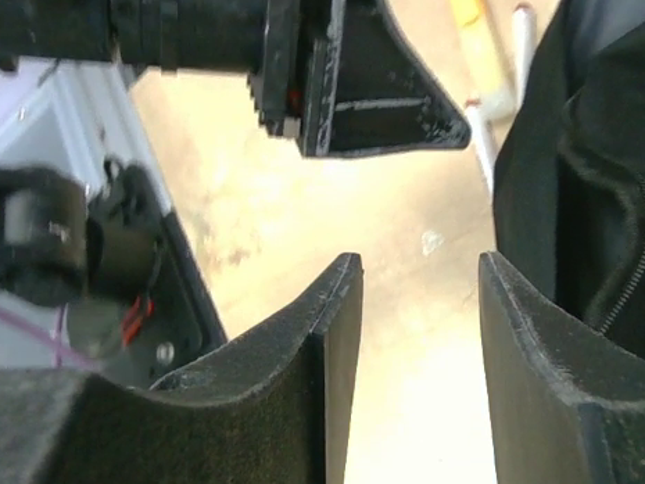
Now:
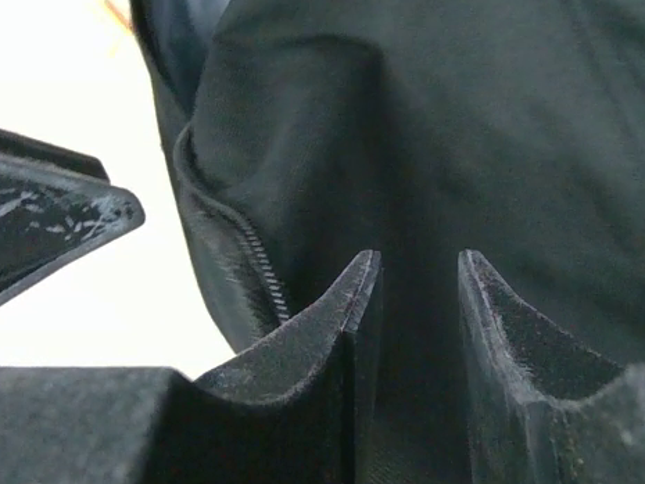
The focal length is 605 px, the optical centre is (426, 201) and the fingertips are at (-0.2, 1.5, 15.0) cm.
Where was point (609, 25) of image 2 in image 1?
out of view
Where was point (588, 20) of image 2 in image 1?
out of view
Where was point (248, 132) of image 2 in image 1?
[613, 130]
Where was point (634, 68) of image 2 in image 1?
out of view
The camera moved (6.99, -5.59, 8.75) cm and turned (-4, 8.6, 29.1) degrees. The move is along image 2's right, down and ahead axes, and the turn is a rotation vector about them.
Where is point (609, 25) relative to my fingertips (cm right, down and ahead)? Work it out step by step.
In image 1: out of view, so can't triangulate
Estimated depth ≈ 18.1 cm
Right of the camera = (x - centre x) · depth / focal length = (609 - 426) · 18.1 / 605 = 5.5 cm
Down from the camera = (y - centre y) · depth / focal length = (25 - 201) · 18.1 / 605 = -5.3 cm
From the fingertips = (right, down, depth) - fingertips = (5.5, -5.3, 18.1) - (-0.2, 1.5, 15.0) = (5.7, -6.8, 3.1) cm
Between the fingers? no
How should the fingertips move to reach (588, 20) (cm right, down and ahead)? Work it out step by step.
In image 1: out of view, so can't triangulate
Estimated depth ≈ 18.9 cm
Right of the camera = (x - centre x) · depth / focal length = (588 - 426) · 18.9 / 605 = 5.1 cm
Down from the camera = (y - centre y) · depth / focal length = (20 - 201) · 18.9 / 605 = -5.7 cm
From the fingertips = (right, down, depth) - fingertips = (5.1, -5.7, 18.9) - (-0.2, 1.5, 15.0) = (5.3, -7.2, 3.9) cm
Between the fingers? no
